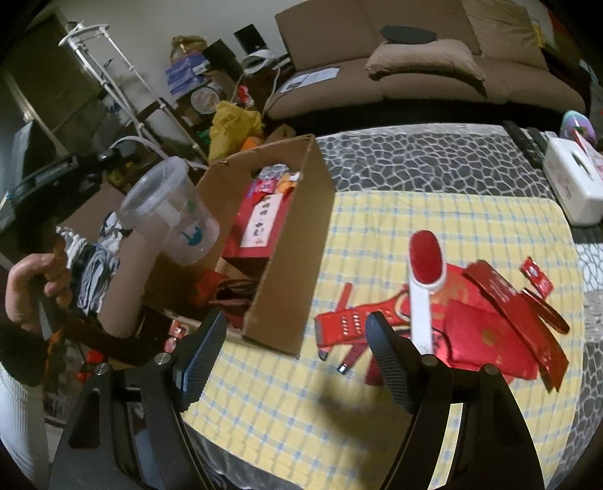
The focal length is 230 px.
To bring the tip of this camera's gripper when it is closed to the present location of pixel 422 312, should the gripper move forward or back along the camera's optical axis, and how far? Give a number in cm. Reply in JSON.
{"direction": "forward", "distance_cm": 11.7}

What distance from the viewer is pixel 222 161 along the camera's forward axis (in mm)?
468

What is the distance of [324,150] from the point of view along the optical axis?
0.576 m

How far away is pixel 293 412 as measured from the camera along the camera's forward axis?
27.3 centimetres

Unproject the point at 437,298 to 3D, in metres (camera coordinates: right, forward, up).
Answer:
(0.189, 0.264, -0.065)

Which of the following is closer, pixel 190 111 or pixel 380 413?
pixel 380 413

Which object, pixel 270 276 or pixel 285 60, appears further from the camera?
pixel 285 60

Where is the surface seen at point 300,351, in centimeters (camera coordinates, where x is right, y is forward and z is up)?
(0.6, 32.3, -15.2)

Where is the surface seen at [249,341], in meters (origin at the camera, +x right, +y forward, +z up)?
(-0.049, 0.227, -0.096)

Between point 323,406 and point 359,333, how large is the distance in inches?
4.54

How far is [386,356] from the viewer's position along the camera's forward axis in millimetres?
87

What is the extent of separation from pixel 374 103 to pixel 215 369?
1138mm

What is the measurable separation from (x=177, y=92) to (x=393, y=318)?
6.548ft

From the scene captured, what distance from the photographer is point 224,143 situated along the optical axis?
104.9cm

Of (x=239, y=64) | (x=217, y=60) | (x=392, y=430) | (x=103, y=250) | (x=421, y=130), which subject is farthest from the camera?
(x=239, y=64)

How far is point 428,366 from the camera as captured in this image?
0.222 feet

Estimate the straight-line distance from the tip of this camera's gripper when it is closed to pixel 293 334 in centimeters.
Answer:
19.5

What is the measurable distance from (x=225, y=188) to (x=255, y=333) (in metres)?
0.382

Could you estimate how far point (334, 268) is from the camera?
378mm

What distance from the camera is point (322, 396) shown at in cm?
27.2

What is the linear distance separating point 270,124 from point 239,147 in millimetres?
232

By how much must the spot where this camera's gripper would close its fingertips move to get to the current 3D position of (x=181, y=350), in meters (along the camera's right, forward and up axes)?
(-0.048, -0.049, -0.005)

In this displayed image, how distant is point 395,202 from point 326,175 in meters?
0.138

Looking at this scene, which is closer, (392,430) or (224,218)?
(392,430)

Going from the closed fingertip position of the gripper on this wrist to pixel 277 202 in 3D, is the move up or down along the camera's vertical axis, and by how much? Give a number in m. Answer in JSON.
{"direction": "up", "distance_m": 0.111}

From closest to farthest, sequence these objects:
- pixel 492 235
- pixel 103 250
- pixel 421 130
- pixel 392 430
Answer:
pixel 392 430
pixel 492 235
pixel 421 130
pixel 103 250

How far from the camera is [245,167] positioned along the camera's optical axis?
47.2 centimetres
